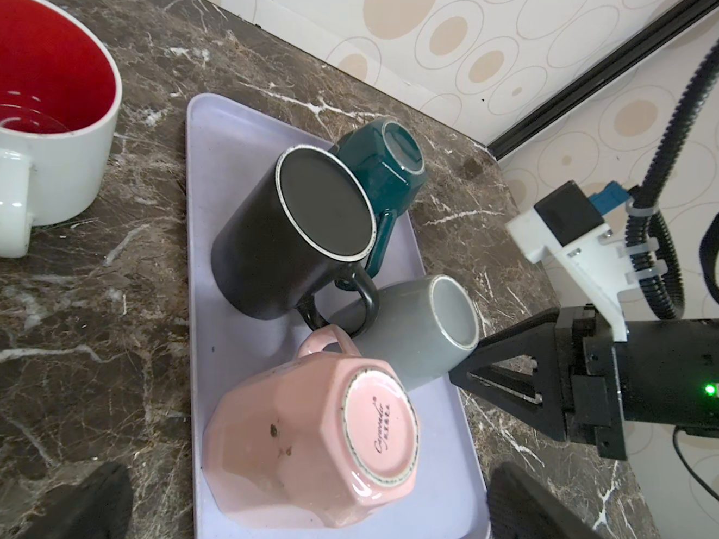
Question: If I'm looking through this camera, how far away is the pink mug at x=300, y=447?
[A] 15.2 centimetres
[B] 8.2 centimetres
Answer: A

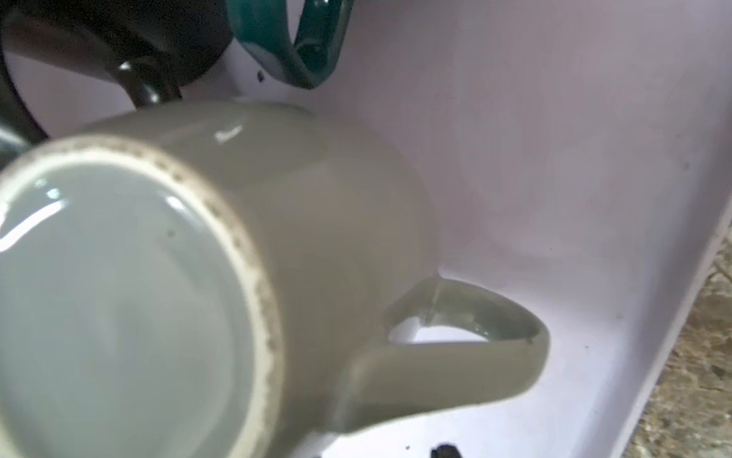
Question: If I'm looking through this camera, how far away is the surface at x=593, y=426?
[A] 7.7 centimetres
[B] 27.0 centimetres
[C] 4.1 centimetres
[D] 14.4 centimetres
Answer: D

